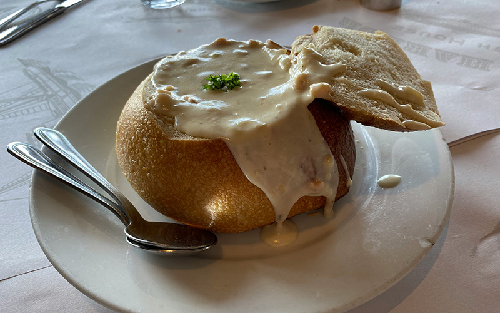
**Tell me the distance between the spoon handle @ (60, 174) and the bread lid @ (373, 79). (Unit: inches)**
Roughly 8 inches

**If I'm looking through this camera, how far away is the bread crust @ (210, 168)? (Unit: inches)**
Roughly 12 inches

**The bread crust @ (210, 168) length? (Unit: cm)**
Roughly 14 centimeters

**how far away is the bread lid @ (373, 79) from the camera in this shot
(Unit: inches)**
Roughly 13 inches

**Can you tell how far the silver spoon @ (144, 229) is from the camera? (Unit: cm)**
Roughly 31 centimeters

